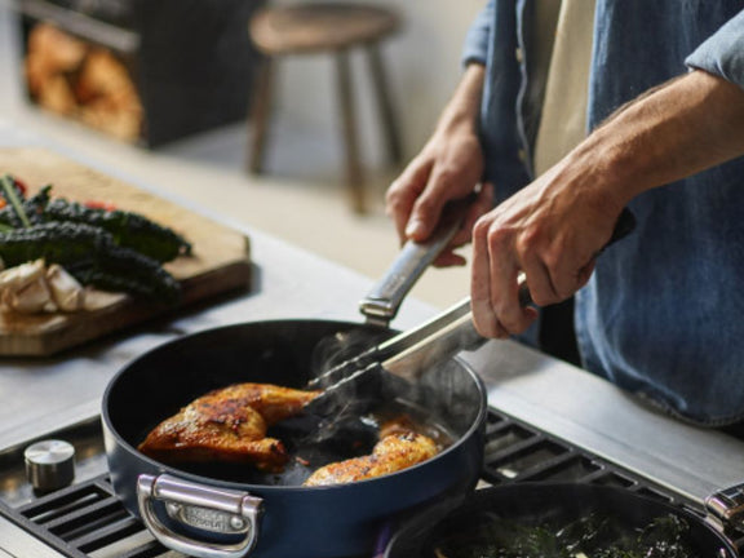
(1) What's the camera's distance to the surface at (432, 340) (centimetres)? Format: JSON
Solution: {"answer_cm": 151.1}
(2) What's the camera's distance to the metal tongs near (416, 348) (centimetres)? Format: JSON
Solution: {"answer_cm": 151.1}
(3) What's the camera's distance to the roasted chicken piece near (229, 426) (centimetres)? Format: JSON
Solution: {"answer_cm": 147.9}
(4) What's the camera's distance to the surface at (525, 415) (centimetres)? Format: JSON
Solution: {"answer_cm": 162.0}
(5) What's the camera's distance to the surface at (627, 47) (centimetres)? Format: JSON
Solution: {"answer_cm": 159.3}
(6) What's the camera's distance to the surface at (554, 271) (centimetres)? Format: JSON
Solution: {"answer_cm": 147.5}
